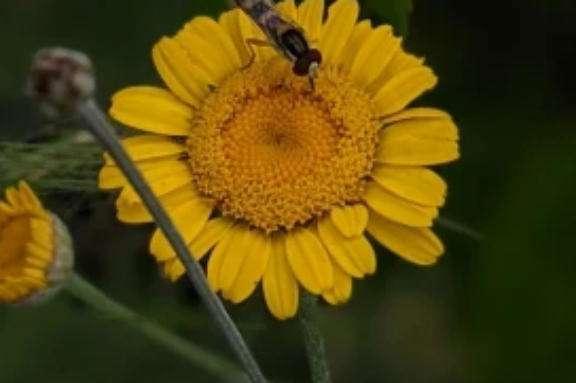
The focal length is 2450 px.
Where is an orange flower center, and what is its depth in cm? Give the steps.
Location: (282, 144)
Edge pixels: (189, 159), (378, 130)
Span in the image = sqrt((378 - 189)^2 + (159 - 130)^2) = 191 px
Actual span ≈ 1.5 cm
Depth = focal length * actual span / span in the image = 2450 * 1.5 / 191 = 19.2 cm
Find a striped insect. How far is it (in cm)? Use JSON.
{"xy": [274, 26], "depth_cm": 19.6}
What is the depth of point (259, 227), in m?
0.192
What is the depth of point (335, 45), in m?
0.198
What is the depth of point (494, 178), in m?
0.329
